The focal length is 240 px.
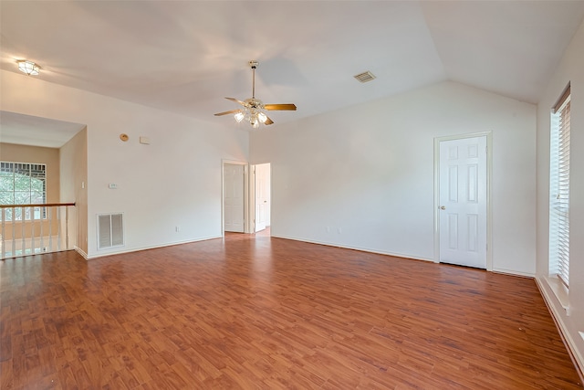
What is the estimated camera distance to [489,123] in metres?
3.70

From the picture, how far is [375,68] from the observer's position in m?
3.57

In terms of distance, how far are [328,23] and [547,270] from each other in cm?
379

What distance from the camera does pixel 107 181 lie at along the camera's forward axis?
4641mm

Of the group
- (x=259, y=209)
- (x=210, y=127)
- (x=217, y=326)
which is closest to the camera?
(x=217, y=326)

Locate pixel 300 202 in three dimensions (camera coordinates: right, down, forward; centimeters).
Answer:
(22, 18, 610)

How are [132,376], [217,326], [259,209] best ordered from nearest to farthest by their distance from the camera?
[132,376], [217,326], [259,209]

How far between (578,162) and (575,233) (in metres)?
0.56

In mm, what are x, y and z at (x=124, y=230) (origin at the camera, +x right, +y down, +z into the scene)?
(-3363, 715, 4863)

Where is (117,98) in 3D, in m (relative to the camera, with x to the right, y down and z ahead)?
(-3.37, -1.87, 4.67)

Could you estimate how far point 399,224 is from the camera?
4.56 meters

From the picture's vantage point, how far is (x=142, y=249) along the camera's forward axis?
5121 millimetres

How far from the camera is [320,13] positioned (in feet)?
7.96

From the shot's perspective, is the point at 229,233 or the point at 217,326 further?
the point at 229,233

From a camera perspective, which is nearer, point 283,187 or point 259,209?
point 283,187

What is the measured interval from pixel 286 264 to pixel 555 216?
3521 mm

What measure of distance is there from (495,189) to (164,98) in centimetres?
585

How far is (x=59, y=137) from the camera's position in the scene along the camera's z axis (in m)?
5.50

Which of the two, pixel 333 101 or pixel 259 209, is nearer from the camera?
pixel 333 101

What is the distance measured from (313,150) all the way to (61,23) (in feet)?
14.6

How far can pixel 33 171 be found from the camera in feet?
23.0

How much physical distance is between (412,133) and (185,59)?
3855 mm

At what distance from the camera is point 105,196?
462cm
